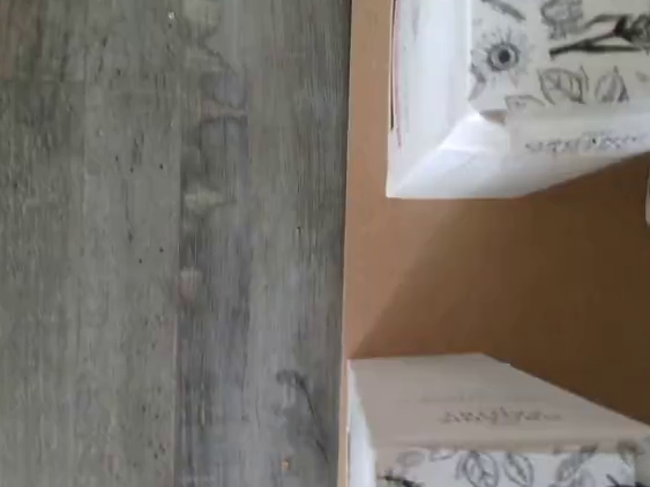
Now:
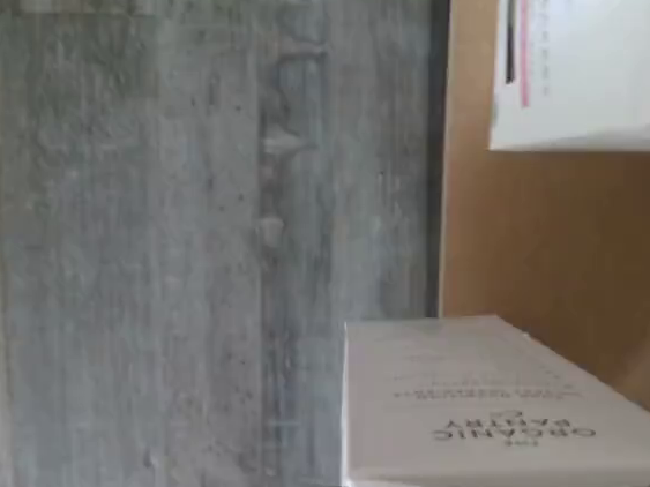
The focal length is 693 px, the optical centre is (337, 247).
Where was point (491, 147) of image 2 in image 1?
[387, 193]
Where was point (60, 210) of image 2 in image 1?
out of view
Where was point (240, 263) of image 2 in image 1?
[158, 314]
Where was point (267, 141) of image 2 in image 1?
[188, 196]
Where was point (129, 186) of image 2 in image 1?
[51, 238]
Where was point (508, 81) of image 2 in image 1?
[392, 127]
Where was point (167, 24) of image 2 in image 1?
[96, 88]
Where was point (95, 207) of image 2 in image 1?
[16, 258]
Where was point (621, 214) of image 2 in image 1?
[509, 257]
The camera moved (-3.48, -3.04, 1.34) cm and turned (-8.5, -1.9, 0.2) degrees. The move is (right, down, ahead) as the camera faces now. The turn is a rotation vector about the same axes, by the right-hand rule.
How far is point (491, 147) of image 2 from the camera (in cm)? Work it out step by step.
Same point in image 1: (387, 193)
Lens distortion: small
Corrected for the turn = (387, 193) rotated by (8.5, 1.9, -0.2) degrees = (411, 87)
Parallax in x = 411 − 491 = -80 px
Pixels from centre = 411 − 337 = 74 px
Depth = (focal length × move right − pixels from centre × move ahead) / parallax = (693 × (-3.48) − 74 × 1.34) / (-80) = (-2411.64 − 99.16) / (-80) = -2510.8 / (-80) = 31.4 cm
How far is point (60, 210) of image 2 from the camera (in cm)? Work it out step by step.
Same point in image 1: out of view, so can't triangulate
Depth ≈ 38.7 cm
